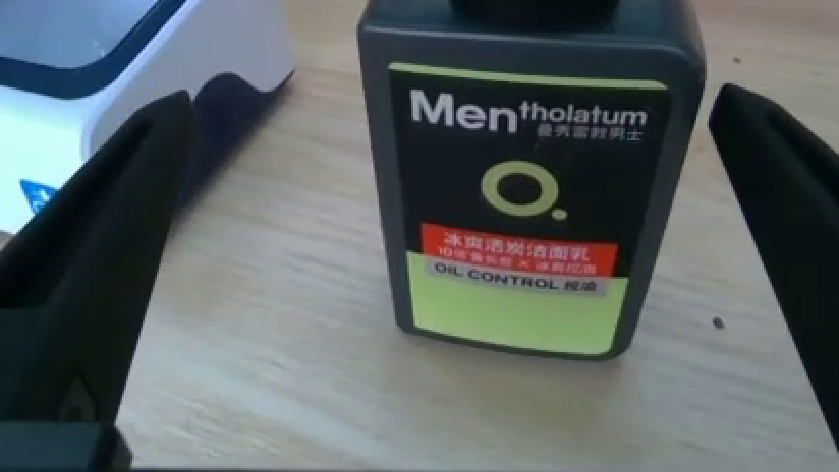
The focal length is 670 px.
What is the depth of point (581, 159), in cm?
12.7
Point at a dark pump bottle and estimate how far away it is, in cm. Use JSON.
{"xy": [530, 39], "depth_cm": 11.6}
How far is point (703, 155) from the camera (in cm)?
22.9
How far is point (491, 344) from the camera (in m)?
0.176
